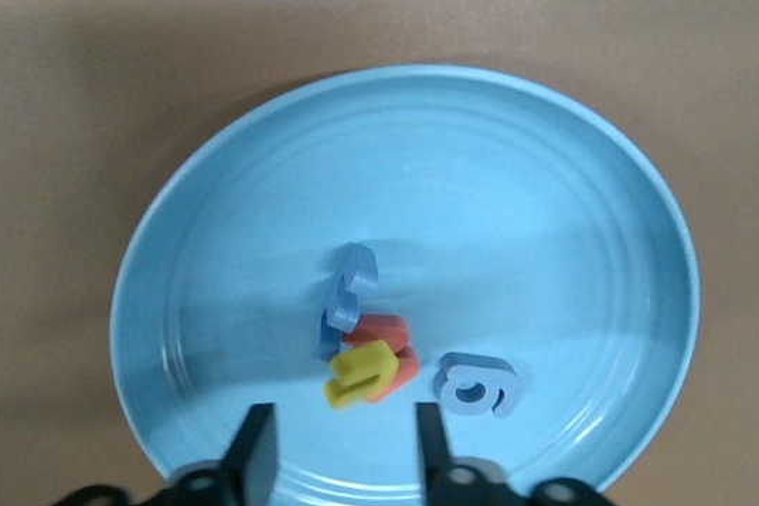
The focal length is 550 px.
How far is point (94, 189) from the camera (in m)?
0.178
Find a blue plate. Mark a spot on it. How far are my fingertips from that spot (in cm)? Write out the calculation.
Where the fingertips would meet: at (345, 428), depth ≈ 16.4 cm
Blue plate: at (527, 237), depth ≈ 19.3 cm
Forward = object depth - fingertip depth = 19.3 - 16.4 = 2.9 cm
Right of the fingertips ≈ 6.2 cm
Down from the fingertips ≈ -5.7 cm
Total distance = sqrt(forward^2 + right^2 + down^2) = sqrt(2.9^2 + 6.2^2 + (-5.7)^2) = 8.9 cm
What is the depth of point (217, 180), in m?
0.166
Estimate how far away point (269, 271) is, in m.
0.189
